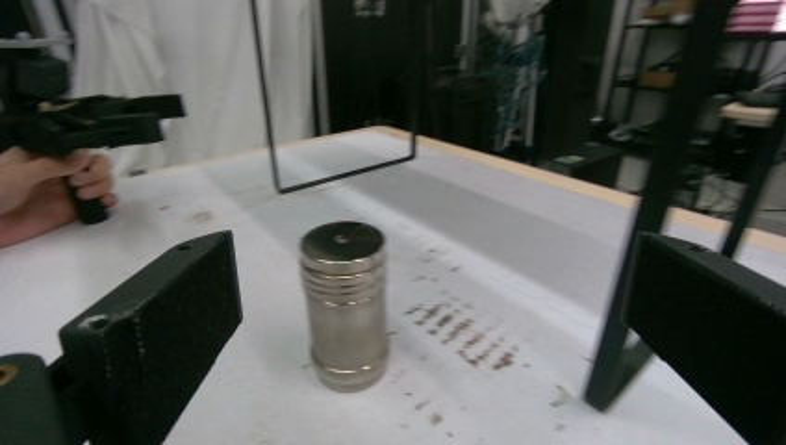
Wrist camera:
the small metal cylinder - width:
0.035 m.
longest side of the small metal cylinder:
0.086 m.
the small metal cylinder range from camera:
0.179 m.
